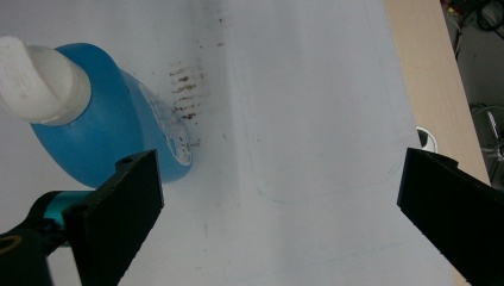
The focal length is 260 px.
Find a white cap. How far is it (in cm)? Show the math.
Location: (44, 82)
Opposite edges: (29, 120), (50, 49)
Apparent size = sqrt((50 - 29)^2 + (120 - 49)^2) = 74 px
Physical size: about 3.2 cm
Distance from the camera = focal length * physical size / apparent size = 260 * 3.2 / 74 = 11.2 cm
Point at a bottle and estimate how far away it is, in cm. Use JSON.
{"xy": [99, 118], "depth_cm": 13.4}
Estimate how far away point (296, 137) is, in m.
0.30
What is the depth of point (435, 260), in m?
0.29
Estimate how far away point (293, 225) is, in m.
0.29
